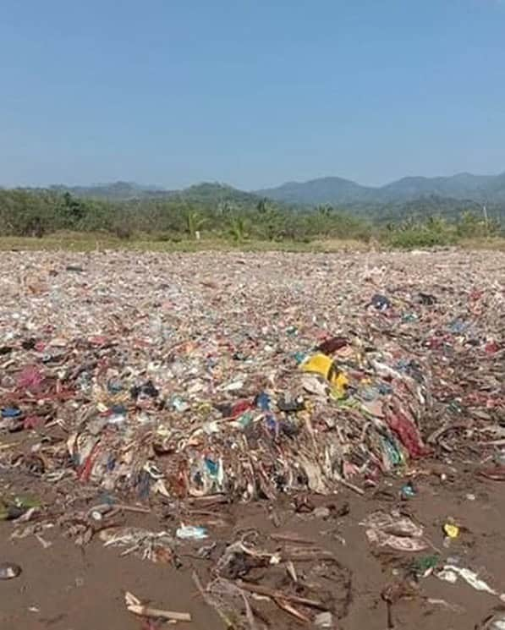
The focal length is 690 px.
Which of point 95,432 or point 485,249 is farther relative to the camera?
point 485,249

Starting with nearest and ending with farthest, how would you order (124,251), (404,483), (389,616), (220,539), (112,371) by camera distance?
(389,616), (220,539), (404,483), (112,371), (124,251)

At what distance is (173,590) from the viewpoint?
11.8ft

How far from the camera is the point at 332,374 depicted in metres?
5.87

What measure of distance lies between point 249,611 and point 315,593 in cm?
38

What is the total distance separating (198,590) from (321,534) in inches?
35.5

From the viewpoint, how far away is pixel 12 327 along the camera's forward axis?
8.63 metres

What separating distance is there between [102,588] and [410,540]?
70.3 inches

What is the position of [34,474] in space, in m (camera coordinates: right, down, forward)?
(-1.59, 1.16, 5.02)

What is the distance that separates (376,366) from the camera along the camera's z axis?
6.38m

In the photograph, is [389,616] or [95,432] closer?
[389,616]

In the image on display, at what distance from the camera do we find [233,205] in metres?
51.1

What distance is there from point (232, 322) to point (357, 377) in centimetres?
302

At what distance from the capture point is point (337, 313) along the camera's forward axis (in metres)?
9.44

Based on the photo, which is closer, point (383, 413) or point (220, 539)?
point (220, 539)

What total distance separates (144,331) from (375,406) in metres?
3.63

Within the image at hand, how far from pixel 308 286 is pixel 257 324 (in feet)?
13.7

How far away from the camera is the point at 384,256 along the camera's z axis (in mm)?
20578

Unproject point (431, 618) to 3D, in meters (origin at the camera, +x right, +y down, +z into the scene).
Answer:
(0.87, 1.48, 3.36)

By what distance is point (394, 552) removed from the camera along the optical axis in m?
3.96

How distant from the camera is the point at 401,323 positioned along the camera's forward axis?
9.48m

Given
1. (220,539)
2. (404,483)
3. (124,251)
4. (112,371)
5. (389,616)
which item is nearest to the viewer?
(389,616)

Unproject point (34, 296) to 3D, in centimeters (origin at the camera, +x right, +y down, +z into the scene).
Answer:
(-345, -29, 1089)
